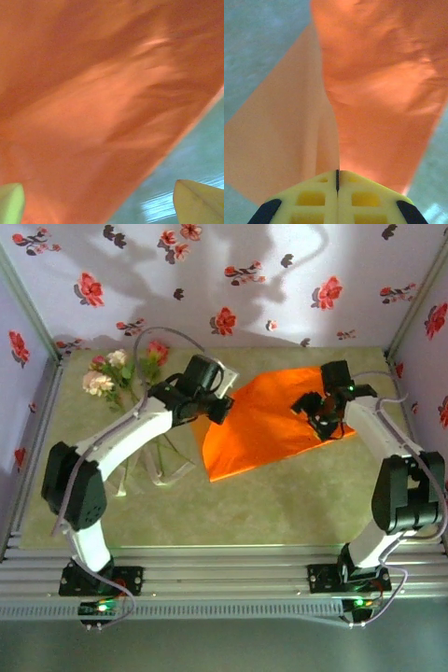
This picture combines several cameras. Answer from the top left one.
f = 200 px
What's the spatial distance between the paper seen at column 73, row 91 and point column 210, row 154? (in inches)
5.7 inches

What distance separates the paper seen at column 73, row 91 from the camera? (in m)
0.213 meters

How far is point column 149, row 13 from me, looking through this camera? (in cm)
17.2 centimeters

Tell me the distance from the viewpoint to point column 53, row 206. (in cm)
26.3 centimeters

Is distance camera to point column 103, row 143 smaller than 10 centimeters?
no

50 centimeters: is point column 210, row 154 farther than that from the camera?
no

